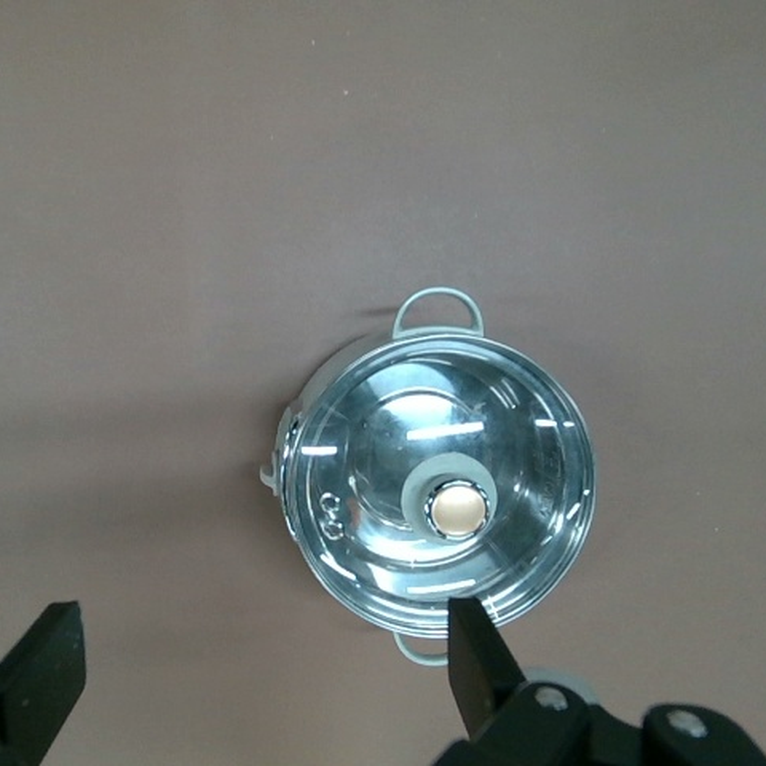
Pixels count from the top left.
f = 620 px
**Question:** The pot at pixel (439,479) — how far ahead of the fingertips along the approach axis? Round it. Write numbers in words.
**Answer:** twenty-seven centimetres

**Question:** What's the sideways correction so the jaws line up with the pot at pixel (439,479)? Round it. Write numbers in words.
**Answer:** right by eleven centimetres

